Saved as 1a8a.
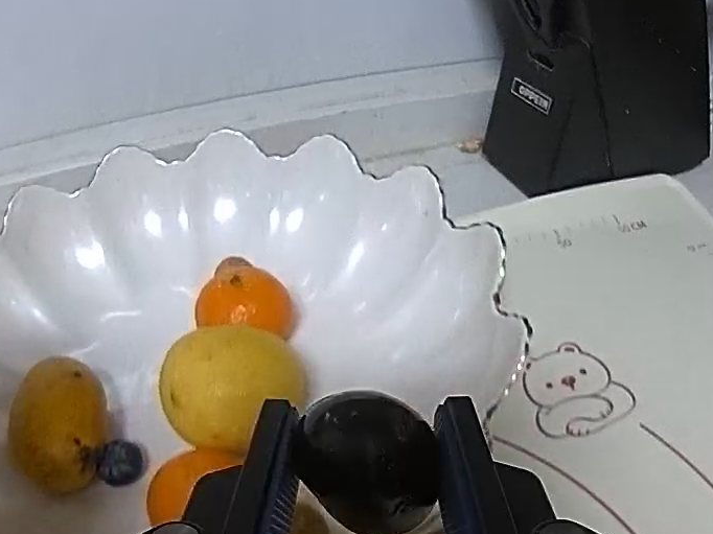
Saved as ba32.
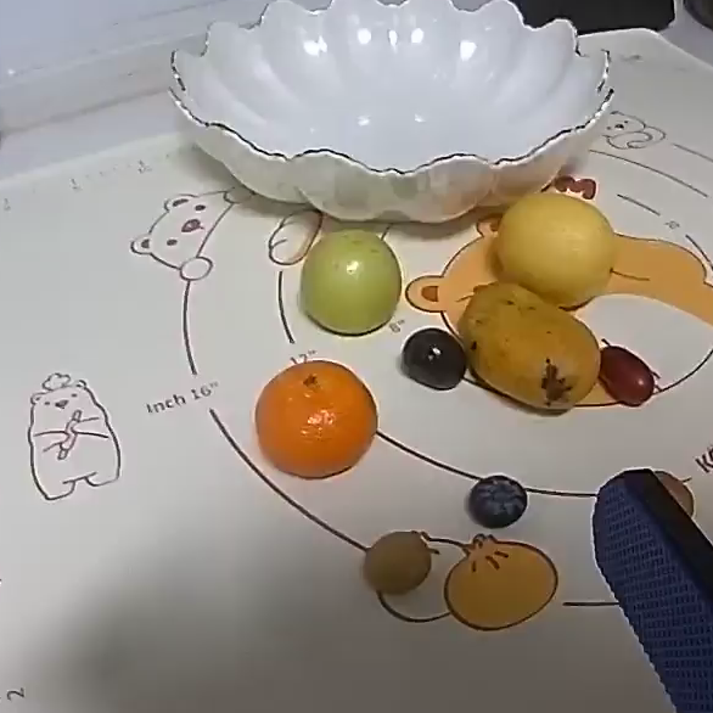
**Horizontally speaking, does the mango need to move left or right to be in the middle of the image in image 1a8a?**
Right

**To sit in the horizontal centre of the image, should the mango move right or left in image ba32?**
Left

